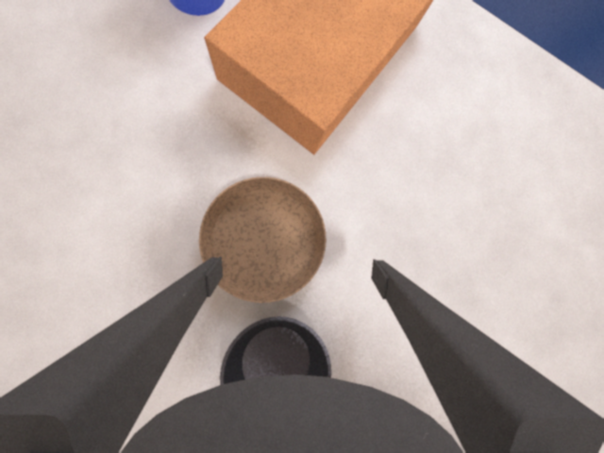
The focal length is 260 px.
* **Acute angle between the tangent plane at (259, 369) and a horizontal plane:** 0 deg
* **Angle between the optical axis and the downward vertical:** 10 deg
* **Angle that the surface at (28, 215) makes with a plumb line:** 90 deg
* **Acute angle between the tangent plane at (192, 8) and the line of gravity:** 1 deg
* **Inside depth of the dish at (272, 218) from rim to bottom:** 2 cm
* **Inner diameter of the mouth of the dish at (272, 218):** 10 cm
